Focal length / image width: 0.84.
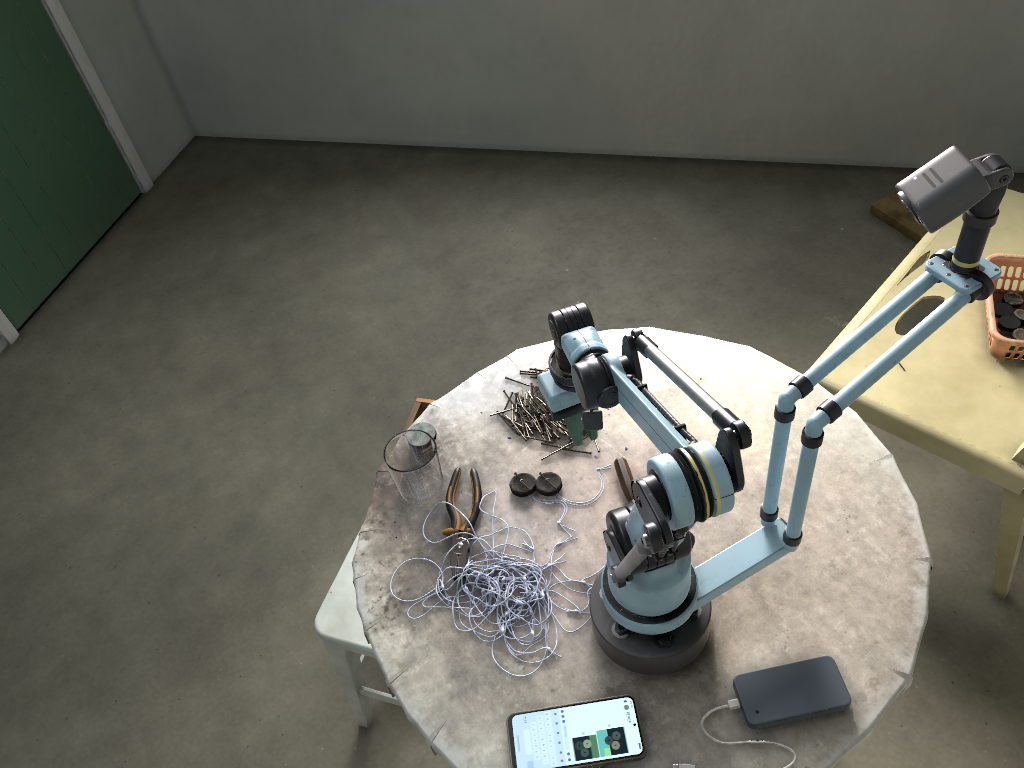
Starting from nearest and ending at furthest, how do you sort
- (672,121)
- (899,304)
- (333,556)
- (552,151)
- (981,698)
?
(899,304) < (981,698) < (333,556) < (672,121) < (552,151)

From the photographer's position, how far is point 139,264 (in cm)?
309.6

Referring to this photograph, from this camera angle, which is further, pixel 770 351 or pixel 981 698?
pixel 770 351

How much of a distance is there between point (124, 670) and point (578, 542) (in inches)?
52.29

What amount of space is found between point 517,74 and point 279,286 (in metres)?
1.11

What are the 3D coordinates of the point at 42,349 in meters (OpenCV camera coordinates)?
(-1.538, -0.113, 2.846)

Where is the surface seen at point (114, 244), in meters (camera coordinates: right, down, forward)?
(-1.464, -0.514, 3.201)

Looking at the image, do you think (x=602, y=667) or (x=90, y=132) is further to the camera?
(x=90, y=132)

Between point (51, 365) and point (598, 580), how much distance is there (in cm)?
229.6

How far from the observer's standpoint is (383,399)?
98.31 inches

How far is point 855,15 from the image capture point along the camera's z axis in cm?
259.0

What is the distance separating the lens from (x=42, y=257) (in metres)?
2.98

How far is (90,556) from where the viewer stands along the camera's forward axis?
2.25 meters

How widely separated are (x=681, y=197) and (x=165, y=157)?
2.07 meters

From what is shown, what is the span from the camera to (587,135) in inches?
123.86

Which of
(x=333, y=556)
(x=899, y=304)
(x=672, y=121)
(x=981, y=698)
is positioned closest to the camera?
(x=899, y=304)

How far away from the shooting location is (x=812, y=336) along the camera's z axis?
2.45 meters

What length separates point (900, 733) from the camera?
170.9 centimetres

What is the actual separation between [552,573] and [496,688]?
18.0 centimetres

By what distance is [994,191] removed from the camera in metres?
0.91

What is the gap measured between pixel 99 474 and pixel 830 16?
252.1cm

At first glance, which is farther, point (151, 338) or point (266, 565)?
point (151, 338)

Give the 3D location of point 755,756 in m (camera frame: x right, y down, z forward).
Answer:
(0.289, 0.443, 1.033)
